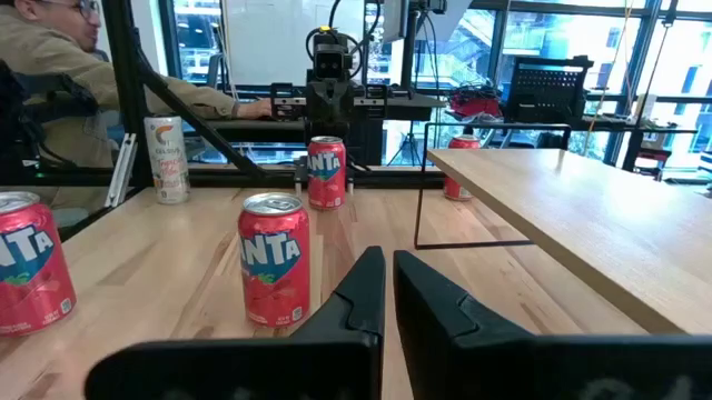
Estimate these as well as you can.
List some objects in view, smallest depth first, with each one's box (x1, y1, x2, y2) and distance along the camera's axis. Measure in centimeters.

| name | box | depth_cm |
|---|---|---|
| wooden board | [429, 150, 712, 333] | 22.5 |
| red Fanta can | [238, 193, 310, 328] | 31.2 |
| red Fanta can | [0, 192, 76, 337] | 32.3 |
| wooden board | [0, 189, 645, 400] | 44.2 |
| white soda can | [145, 117, 190, 204] | 59.8 |
| red Fanta can | [444, 134, 479, 201] | 70.9 |
| black office chair | [207, 53, 229, 90] | 300.4 |

